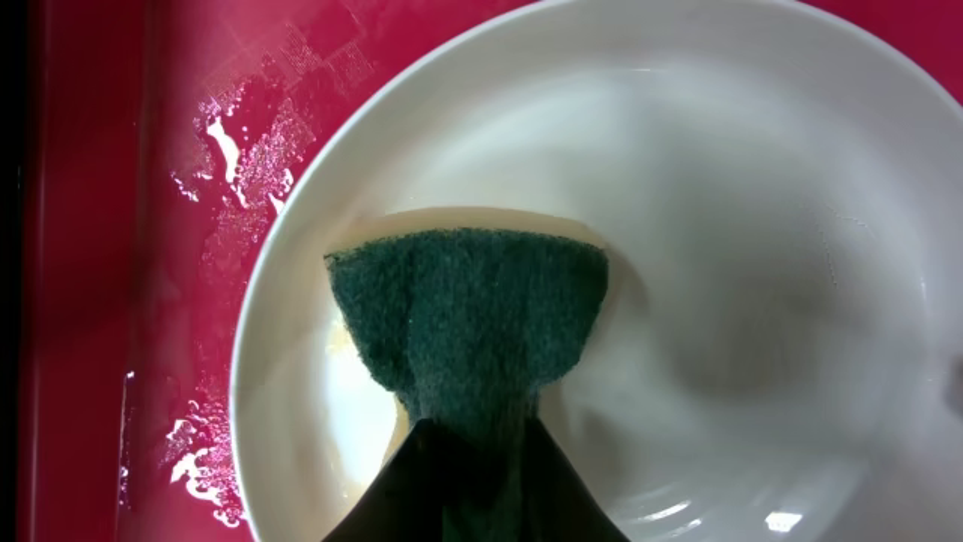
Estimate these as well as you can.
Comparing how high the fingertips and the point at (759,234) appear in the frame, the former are lower.
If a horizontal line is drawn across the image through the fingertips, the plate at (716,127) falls above it.
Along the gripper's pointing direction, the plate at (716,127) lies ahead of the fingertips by 5 centimetres.
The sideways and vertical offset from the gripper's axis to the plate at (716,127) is 6 centimetres right and 5 centimetres up.
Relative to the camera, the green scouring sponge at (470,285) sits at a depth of 9 centimetres.
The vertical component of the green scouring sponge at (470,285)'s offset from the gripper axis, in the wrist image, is 3 centimetres up.
